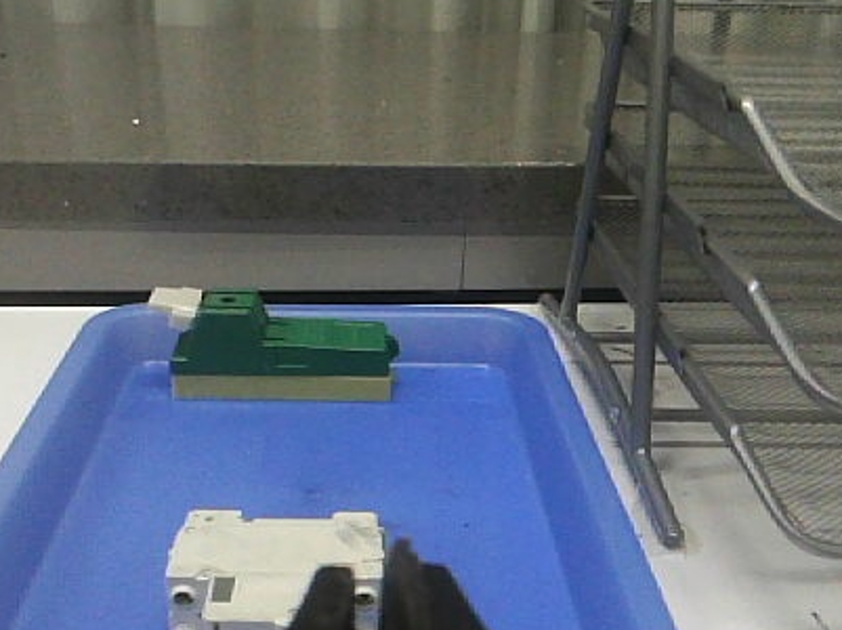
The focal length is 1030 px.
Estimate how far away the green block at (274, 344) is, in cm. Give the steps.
True size ≈ 11.8 cm
Endpoints: (177, 343), (398, 347)
Apparent size = √((398 - 177)² + (347 - 343)²) = 221 px
Distance from the camera = focal length · true size / apparent size = 1030 · 11.8 / 221 = 55.0 cm
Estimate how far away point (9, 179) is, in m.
0.639
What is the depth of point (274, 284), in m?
0.687
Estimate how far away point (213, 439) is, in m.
0.517
